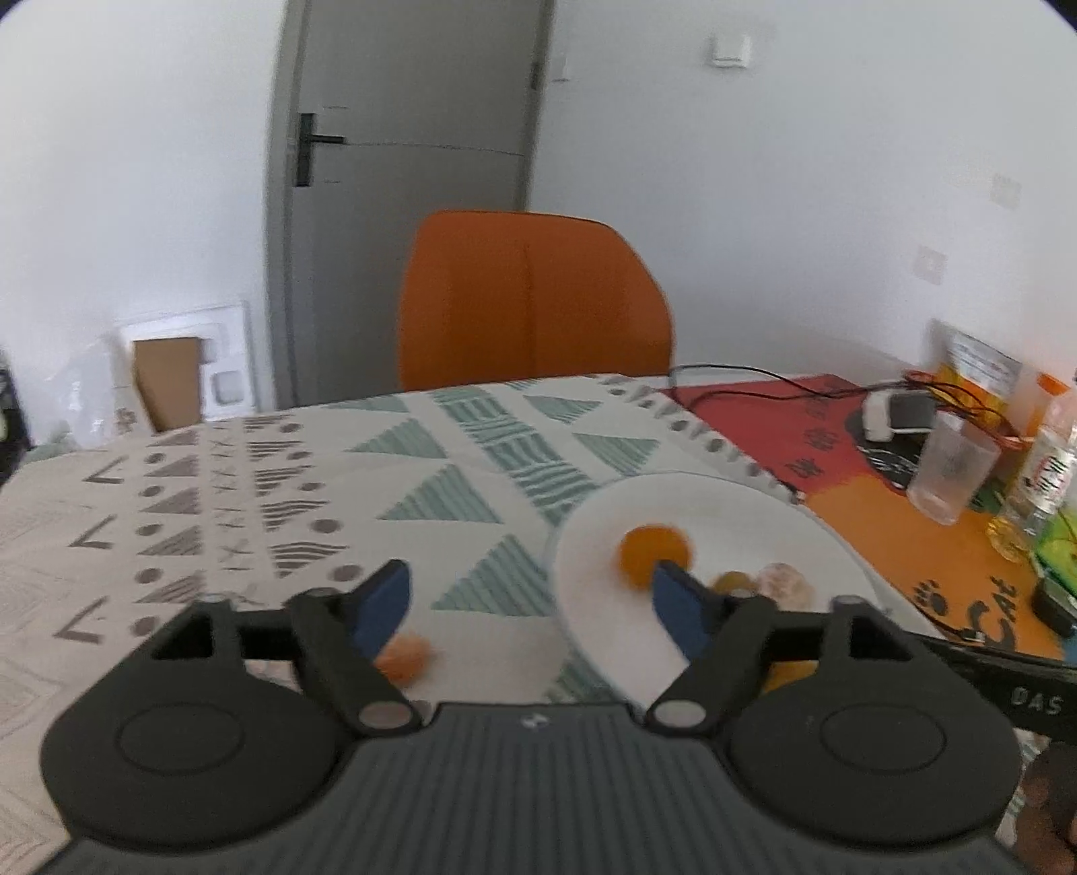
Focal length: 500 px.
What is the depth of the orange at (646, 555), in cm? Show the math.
Actual size ~ 4.1 cm
Edges: (620, 568), (685, 536)
Size in pixels = sqrt((685 - 620)**2 + (568 - 536)**2) = 72 px
Depth = focal length * actual size / size in pixels = 500 * 4.1 / 72 = 28.5 cm
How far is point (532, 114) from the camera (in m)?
1.439
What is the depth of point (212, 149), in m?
1.030
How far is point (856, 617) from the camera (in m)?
0.080
